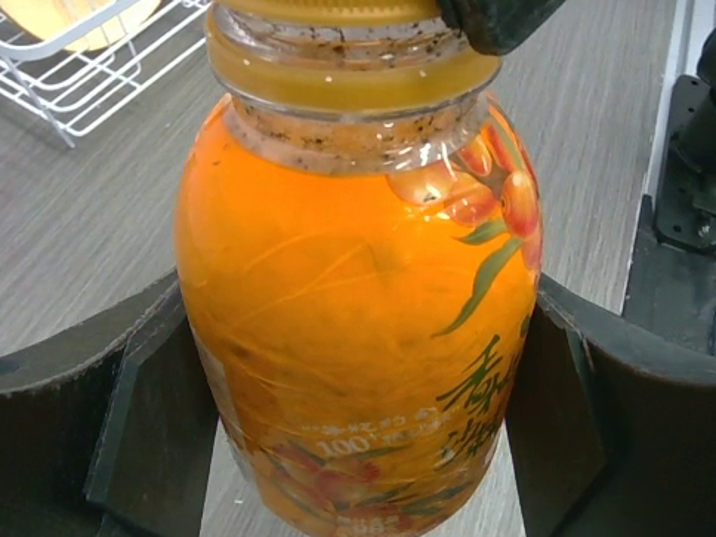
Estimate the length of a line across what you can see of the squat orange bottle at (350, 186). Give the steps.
Physical span ~ 5.4 cm
Opposite edges: (179, 186), (537, 186)
Apparent span = 537 - 179 = 358 px
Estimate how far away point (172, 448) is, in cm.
10.0
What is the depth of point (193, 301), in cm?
8.8
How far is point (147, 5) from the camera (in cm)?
52.3
